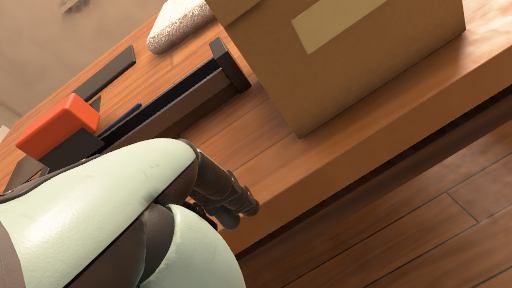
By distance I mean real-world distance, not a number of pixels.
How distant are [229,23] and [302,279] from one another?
97.4 centimetres

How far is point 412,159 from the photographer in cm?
43.8

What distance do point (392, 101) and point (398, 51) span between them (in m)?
0.055

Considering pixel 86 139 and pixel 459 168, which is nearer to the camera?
pixel 86 139

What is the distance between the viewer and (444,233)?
3.007 feet

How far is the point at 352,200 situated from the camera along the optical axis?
45.6 cm

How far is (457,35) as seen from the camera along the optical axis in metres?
0.347

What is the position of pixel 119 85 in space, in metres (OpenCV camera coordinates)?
(-0.421, -0.180, 0.967)

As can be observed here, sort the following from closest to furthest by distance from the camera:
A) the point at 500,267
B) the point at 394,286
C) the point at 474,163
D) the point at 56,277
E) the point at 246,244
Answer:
the point at 56,277, the point at 246,244, the point at 500,267, the point at 394,286, the point at 474,163

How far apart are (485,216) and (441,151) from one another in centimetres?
62.2

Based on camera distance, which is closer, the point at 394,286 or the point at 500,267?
the point at 500,267

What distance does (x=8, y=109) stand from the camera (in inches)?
139.13

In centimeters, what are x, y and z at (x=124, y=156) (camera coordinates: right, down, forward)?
(-4.0, 0.4, 9.6)

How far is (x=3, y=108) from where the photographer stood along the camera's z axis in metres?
3.479

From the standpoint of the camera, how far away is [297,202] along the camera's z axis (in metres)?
0.354

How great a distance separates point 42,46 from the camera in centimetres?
327.0

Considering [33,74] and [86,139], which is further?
[33,74]

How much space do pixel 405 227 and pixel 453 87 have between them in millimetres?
791

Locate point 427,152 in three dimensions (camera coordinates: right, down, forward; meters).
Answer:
(0.239, 0.012, 0.438)

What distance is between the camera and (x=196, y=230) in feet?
0.292

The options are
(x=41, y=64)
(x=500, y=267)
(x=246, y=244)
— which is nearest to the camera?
(x=246, y=244)

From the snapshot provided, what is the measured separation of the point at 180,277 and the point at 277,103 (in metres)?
0.272

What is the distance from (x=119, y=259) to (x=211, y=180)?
0.088 metres
